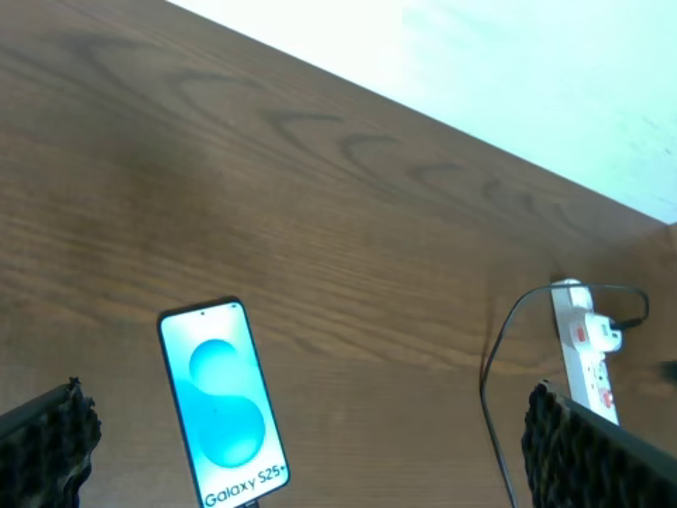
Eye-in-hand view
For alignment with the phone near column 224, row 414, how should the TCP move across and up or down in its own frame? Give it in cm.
Left 7.2 centimetres; down 20.4 centimetres

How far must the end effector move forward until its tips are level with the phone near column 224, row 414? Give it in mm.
202 millimetres

